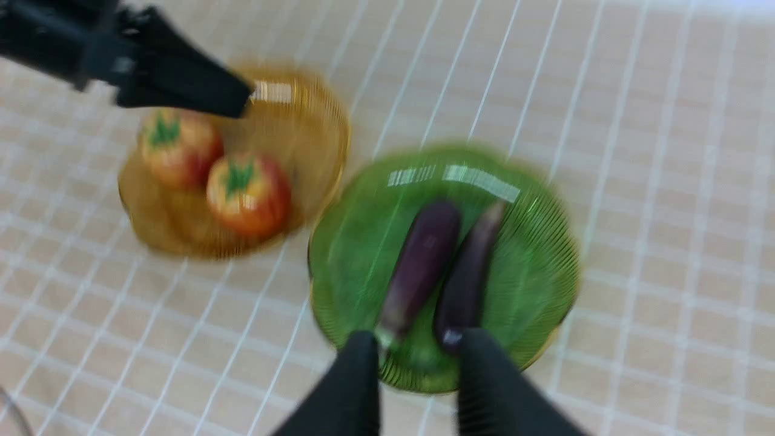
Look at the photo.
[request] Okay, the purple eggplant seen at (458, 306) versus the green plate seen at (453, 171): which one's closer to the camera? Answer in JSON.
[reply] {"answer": "purple eggplant"}
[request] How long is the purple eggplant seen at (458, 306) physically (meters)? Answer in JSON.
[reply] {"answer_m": 0.115}
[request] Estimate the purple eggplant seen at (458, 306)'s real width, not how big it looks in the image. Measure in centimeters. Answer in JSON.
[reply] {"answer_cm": 3.0}
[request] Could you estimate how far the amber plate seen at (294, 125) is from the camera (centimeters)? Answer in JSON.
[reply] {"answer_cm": 53.6}
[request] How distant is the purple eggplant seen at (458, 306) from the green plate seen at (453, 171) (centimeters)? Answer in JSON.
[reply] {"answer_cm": 13.6}
